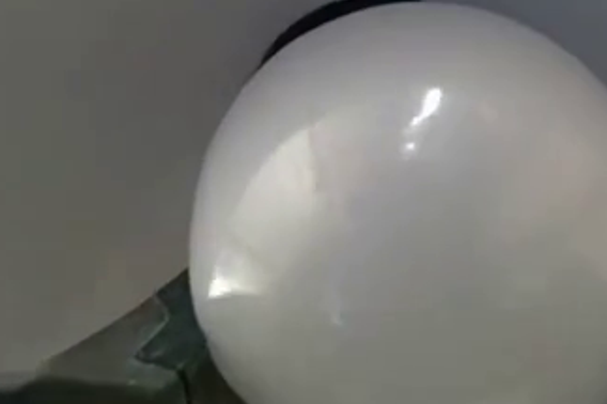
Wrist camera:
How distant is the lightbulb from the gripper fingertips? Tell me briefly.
I estimate 5.0 cm.
